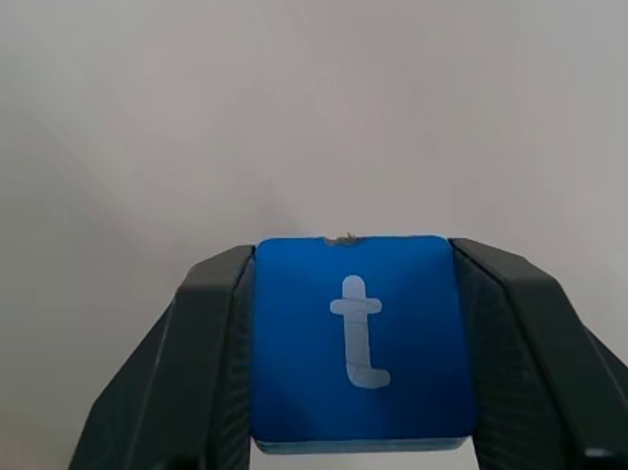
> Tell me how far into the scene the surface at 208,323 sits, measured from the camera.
I'd say 7.2 cm.
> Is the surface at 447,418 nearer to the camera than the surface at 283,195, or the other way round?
The surface at 447,418 is the nearer one.
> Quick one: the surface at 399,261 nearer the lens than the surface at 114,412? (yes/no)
no
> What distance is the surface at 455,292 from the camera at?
Maybe 9.5 cm.
